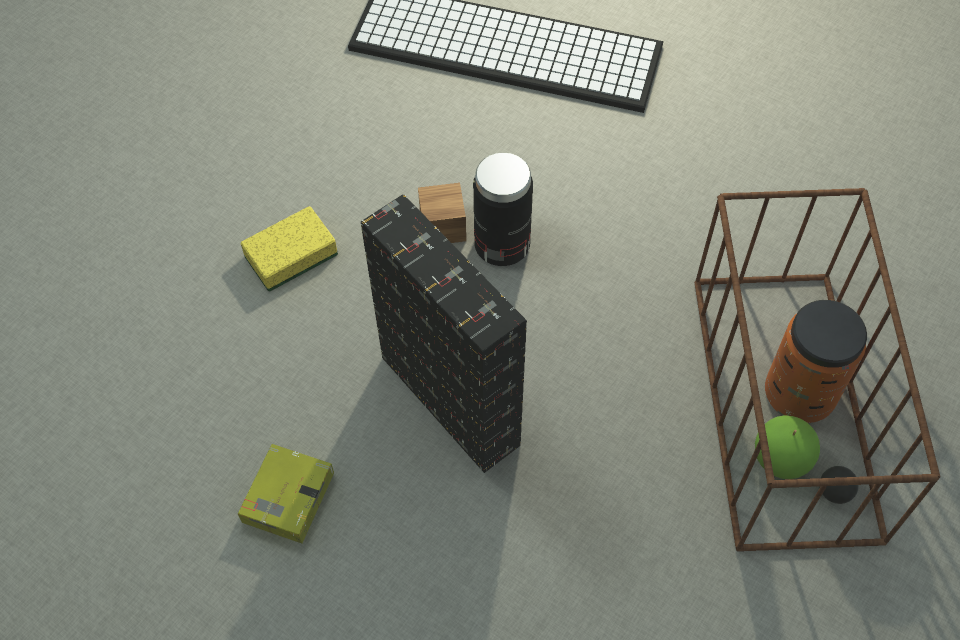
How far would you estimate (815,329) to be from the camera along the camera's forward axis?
132.0cm

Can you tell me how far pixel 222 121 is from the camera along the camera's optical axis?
1.671 meters

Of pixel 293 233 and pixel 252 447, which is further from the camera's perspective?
pixel 293 233

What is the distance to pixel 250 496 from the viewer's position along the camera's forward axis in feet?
4.442

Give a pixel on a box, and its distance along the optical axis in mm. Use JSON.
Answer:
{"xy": [446, 331], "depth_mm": 1204}

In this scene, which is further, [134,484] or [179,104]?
[179,104]

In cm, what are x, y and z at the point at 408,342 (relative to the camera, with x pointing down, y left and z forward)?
(2.5, 8.0, 134.0)

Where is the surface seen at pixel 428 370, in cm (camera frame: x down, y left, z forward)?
(5.6, 5.7, 133.9)

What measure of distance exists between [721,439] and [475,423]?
0.305 meters

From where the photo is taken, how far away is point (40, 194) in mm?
1609

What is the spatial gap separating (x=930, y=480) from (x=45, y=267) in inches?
42.96

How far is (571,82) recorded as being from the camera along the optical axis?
1680 mm

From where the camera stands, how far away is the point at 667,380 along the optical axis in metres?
1.458

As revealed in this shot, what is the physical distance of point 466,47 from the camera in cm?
171.6

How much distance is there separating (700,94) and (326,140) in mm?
527

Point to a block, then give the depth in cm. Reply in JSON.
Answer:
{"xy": [444, 209], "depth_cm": 152.4}

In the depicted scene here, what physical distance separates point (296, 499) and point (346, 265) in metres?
0.336

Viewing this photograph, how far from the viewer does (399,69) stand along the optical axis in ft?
5.636
